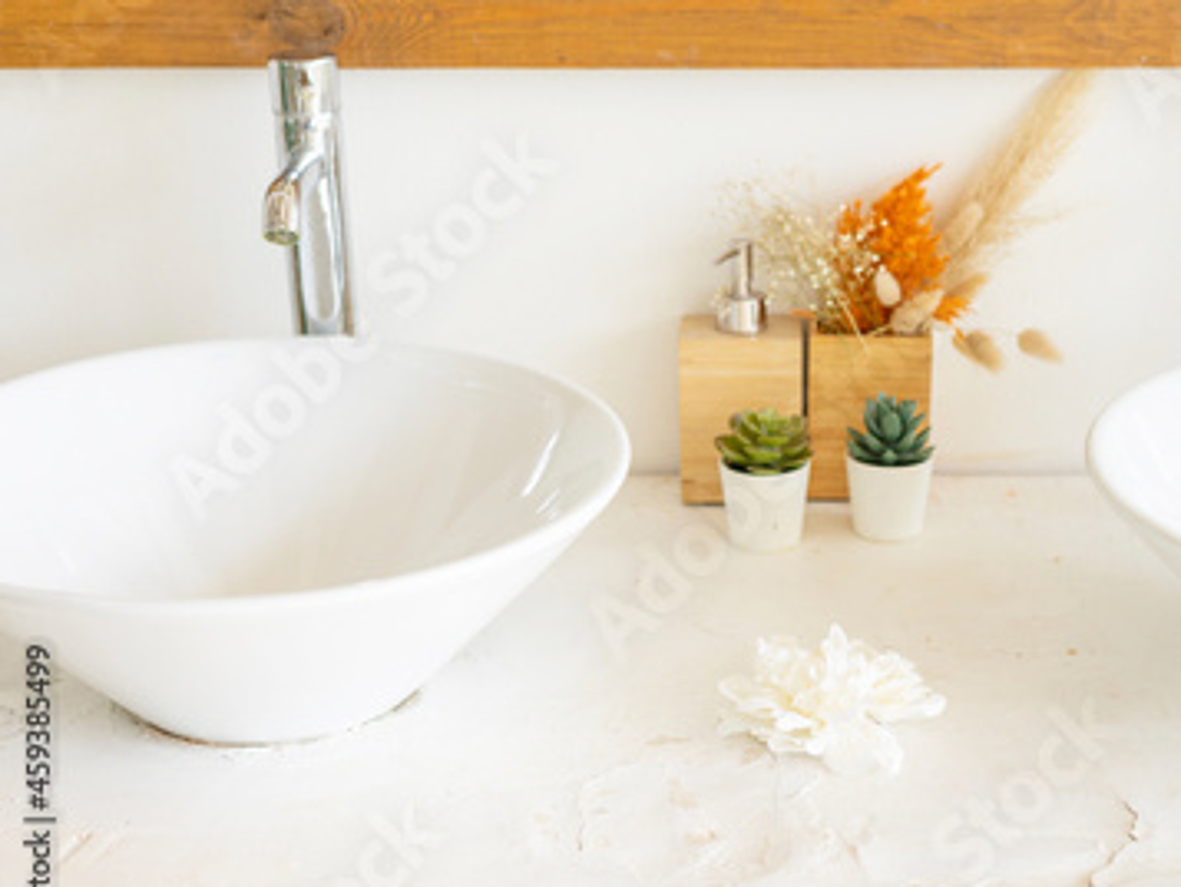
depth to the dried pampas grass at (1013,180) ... 1.89 m.
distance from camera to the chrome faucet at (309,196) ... 1.78 m.
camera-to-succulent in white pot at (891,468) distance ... 1.80 m.
